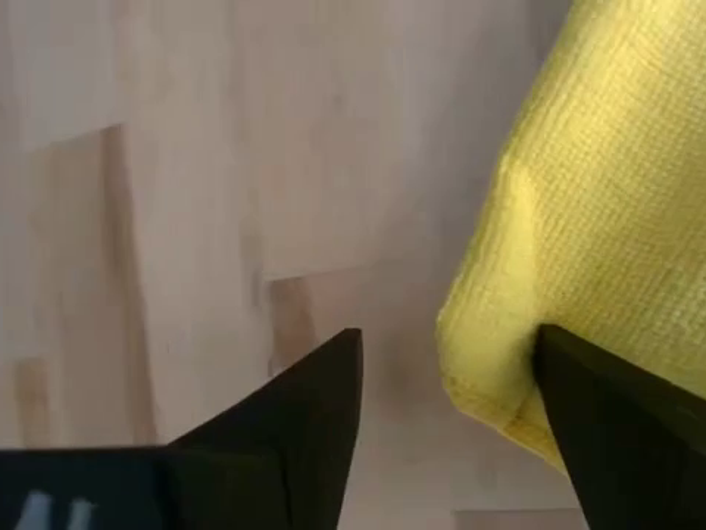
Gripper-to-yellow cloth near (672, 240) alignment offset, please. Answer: Right: 4.0 cm, up: 2.9 cm
